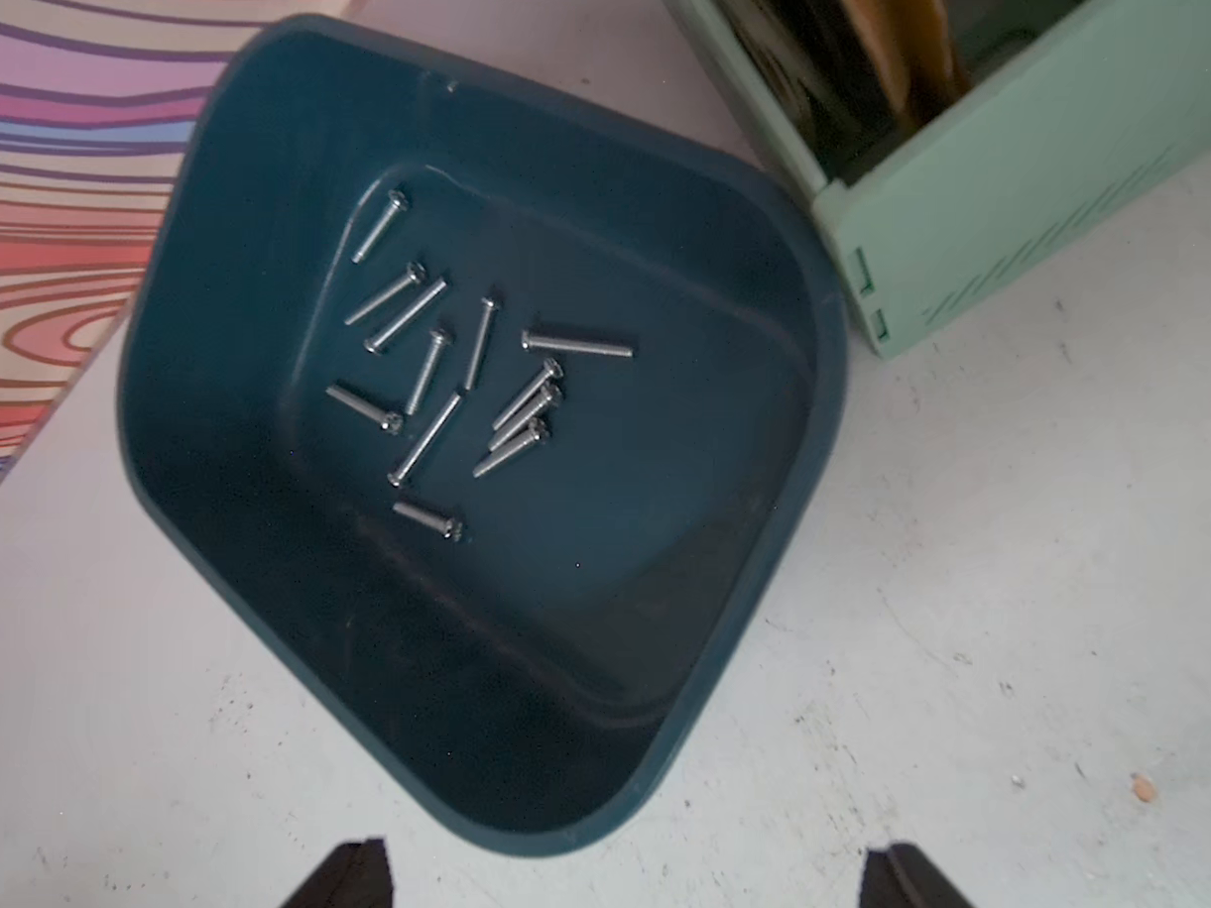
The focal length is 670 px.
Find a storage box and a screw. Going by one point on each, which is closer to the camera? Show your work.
Storage box: pixel (1189, 28), depth ≈ 10.9 cm
Screw: pixel (396, 197), depth ≈ 28.2 cm
Depths: 10.9 < 28.2
Answer: storage box
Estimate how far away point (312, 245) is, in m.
0.288
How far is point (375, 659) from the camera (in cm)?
21.9
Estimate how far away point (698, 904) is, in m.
0.209
